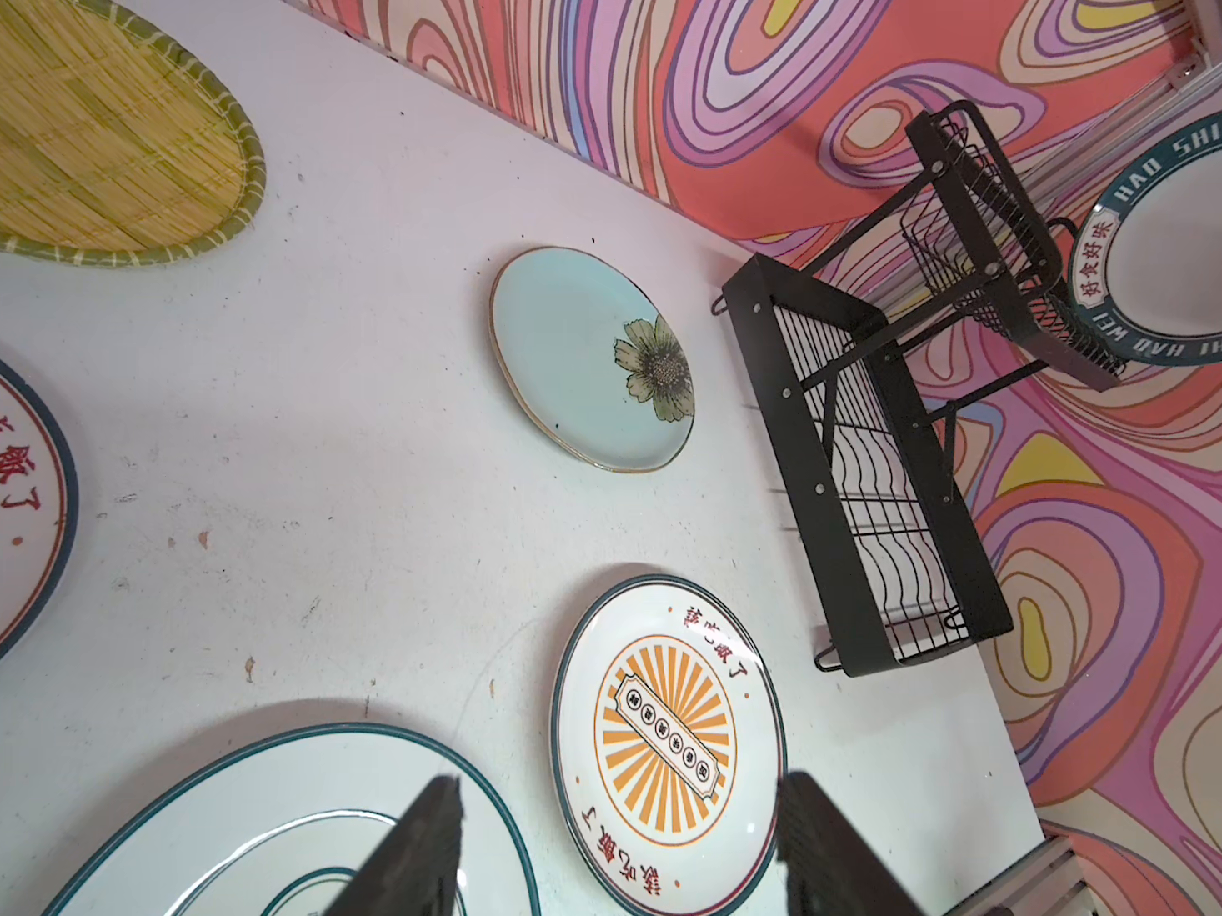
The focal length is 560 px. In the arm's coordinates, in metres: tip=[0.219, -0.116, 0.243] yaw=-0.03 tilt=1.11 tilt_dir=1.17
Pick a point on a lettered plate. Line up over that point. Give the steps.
Lettered plate: at (202, 893)
Where the gripper would land: (322, 824)
Error right in the image ≈ -0.038 m
Error up in the image ≈ -0.022 m
Image right, in the arm's axes = (cos(yaw), sin(yaw)) = (cos(-0.03), sin(-0.03)) = (1.000, -0.030)
Image up, in the arm's axes = (-sin(yaw), cos(yaw)) = (0.030, 1.000)
Move = error right × image right + error up × image up = -0.038 × (1.000, -0.030) + (-0.022) × (0.030, 1.000) = (-0.039, -0.021) m
New position = tip + move = (0.219, -0.116) + (-0.039, -0.021) = (0.180, -0.137) m
Length of the move = √((-0.039)² + (-0.021)²) = 0.044 m
Already lined up (within 0.02 m)? 0.044 ≥ 0.02, so no
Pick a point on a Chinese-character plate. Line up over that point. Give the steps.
Chinese-character plate: at (668, 758)
Where the gripper would land: (322, 824)
Error right in the image ≈ 0.206 m
Error up in the image ≈ 0.038 m
Image right, in the arm's axes = (cos(yaw), sin(yaw)) = (cos(-0.03), sin(-0.03)) = (1.000, -0.030)
Image up, in the arm's axes = (-sin(yaw), cos(yaw)) = (0.030, 1.000)
Move = error right × image right + error up × image up = 0.206 × (1.000, -0.030) + 0.038 × (0.030, 1.000) = (0.207, 0.032) m
New position = tip + move = (0.219, -0.116) + (0.207, 0.032) = (0.426, -0.084) m
Length of the move = √(0.207² + 0.032²) = 0.209 m
Already lined up (within 0.02 m)? 0.209 ≥ 0.02, so no
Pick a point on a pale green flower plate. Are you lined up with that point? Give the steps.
Pale green flower plate: at (585, 344)
Where the gripper would land: (322, 824)
Error right in the image ≈ 0.126 m
Error up in the image ≈ 0.337 m
Image right, in the arm's axes = (cos(yaw), sin(yaw)) = (cos(-0.03), sin(-0.03)) = (1.000, -0.030)
Image up, in the arm's axes = (-sin(yaw), cos(yaw)) = (0.030, 1.000)
Move = error right × image right + error up × image up = 0.126 × (1.000, -0.030) + 0.337 × (0.030, 1.000) = (0.136, 0.333) m
New position = tip + move = (0.219, -0.116) + (0.136, 0.333) = (0.355, 0.217) m
Length of the move = √(0.136² + 0.333²) = 0.360 m
Lined up (within 0.02 m)? 0.360 ≥ 0.02, so no
